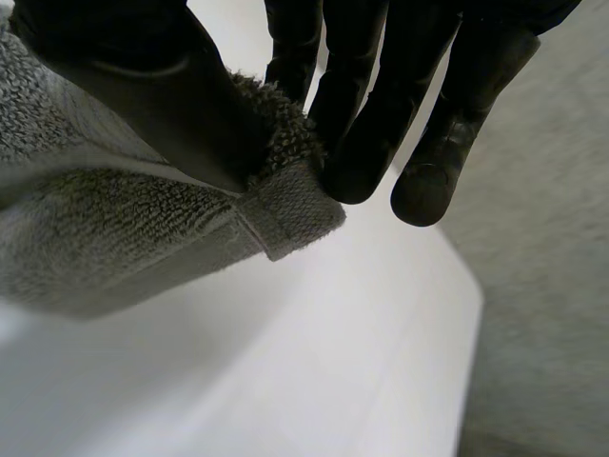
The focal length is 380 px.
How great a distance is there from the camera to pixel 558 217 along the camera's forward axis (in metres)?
0.629

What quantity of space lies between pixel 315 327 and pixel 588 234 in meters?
0.533

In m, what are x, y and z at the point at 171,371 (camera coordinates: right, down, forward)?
(-0.090, 0.101, 0.258)

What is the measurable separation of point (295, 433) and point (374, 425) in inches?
3.99

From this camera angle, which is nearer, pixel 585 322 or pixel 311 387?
pixel 311 387

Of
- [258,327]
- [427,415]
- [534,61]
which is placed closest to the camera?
[258,327]

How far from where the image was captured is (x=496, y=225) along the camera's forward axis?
26.83 inches

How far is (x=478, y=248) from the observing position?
28.05 inches

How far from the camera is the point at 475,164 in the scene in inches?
26.01

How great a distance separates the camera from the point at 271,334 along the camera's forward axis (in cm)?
32.9

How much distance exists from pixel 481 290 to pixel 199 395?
0.627 m

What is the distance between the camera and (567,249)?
2.099 ft

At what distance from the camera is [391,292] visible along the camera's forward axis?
49.4cm

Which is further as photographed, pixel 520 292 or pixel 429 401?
pixel 520 292

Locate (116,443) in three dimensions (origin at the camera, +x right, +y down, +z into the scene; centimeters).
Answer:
(-10.8, 12.7, 21.7)

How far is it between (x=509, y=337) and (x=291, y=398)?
0.616 meters

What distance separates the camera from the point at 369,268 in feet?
1.588

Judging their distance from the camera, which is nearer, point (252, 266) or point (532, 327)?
point (252, 266)

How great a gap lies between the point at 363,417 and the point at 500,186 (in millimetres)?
487

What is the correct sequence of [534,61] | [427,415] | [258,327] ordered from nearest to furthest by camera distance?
[258,327] → [427,415] → [534,61]

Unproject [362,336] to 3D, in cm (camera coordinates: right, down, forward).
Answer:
(6.6, 12.1, 40.9)

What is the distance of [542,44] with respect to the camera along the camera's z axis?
0.555 m

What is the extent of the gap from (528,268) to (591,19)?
0.400 metres
